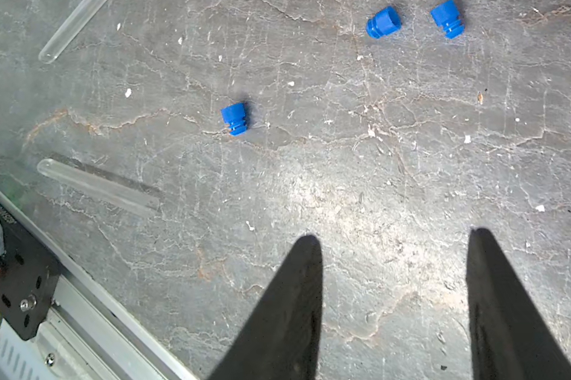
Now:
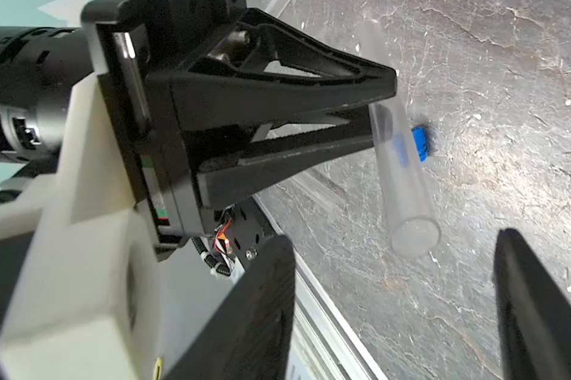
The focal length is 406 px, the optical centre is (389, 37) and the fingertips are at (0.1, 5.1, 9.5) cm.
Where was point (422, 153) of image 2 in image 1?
[241, 127]
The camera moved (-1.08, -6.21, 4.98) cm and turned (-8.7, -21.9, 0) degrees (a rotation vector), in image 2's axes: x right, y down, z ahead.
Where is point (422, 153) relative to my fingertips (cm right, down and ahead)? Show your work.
Same point in image 1: (241, 127)
Lens distortion: small
Corrected for the turn = (241, 127) rotated by (8.7, 21.9, 0) degrees = (404, 60)
Parallax in y = 60 - 153 = -93 px
Pixels from centre = 60 - 37 = 23 px
Depth = (focal length * move down - pixels from centre * move ahead) / parallax = (406 * (-6.21) - 23 * 4.98) / (-93) = (-2521.26 - 114.54) / (-93) = -2635.8 / (-93) = 28.3 cm
Right of the camera: about 2.3 cm
Down from the camera: about 7.6 cm
Offset = (right, down, depth) - fingertips = (2.3, 7.6, 28.3) - (0.1, 5.1, 9.5) = (2.2, 2.5, 18.8) cm
Between the fingers? no
